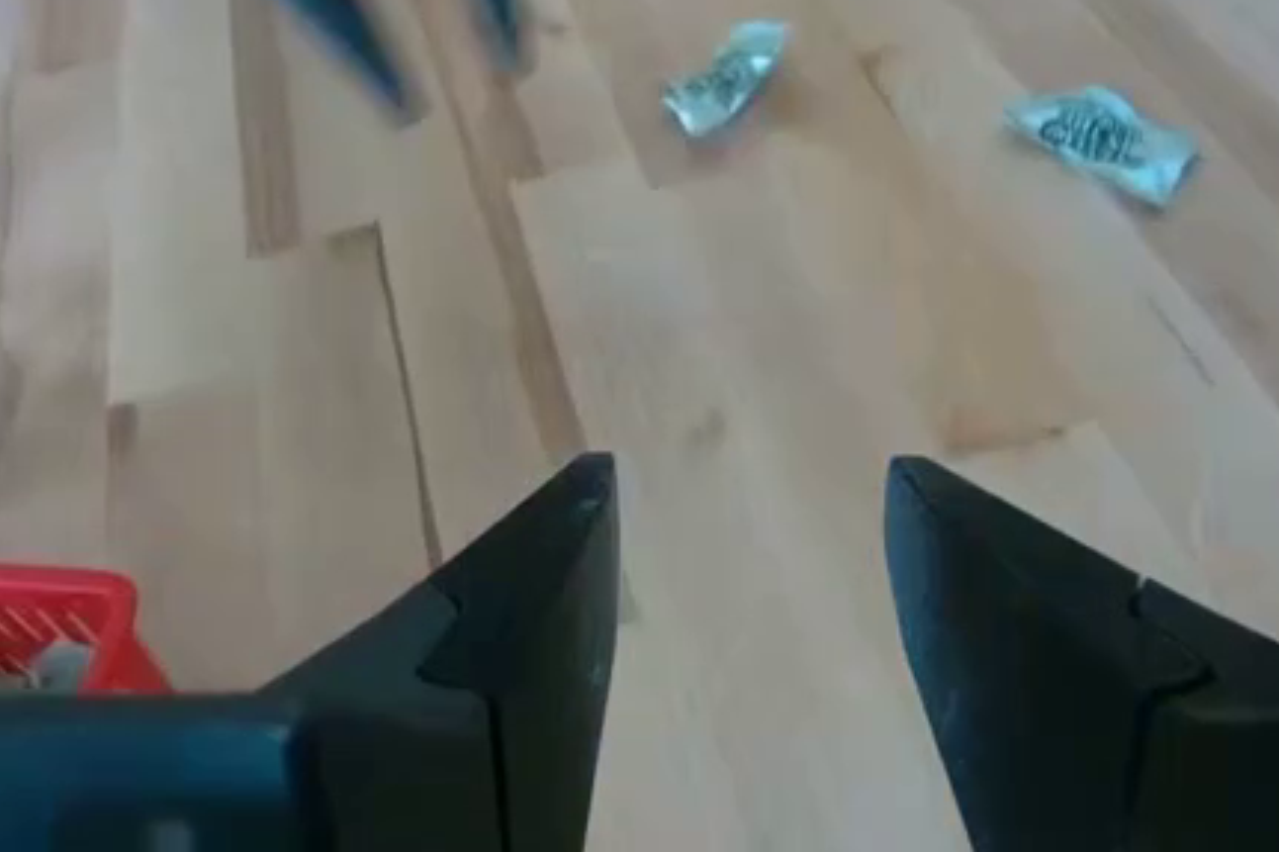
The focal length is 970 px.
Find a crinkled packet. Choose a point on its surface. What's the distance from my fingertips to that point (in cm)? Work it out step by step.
Where the fingertips would meet: at (756, 497), depth ≈ 11.0 cm
Crinkled packet: at (1096, 132), depth ≈ 30.5 cm
Forward = object depth - fingertip depth = 30.5 - 11.0 = 19.5 cm
Right of the fingertips ≈ 12.7 cm
Down from the fingertips ≈ -8.2 cm
Distance = √(forward² + right² + down²) = √(19.5² + 12.7² + (-8.2)²) = 24.7 cm
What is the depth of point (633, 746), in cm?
21.5
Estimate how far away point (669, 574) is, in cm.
23.7
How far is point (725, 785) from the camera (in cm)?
20.9
